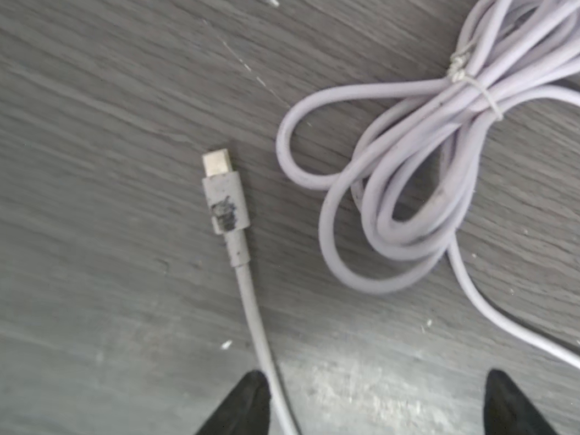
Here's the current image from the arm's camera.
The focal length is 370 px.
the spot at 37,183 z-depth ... 4.6in
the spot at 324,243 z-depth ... 4.4in
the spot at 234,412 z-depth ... 3.4in
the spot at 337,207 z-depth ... 4.6in
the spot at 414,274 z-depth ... 4.5in
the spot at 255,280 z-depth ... 4.8in
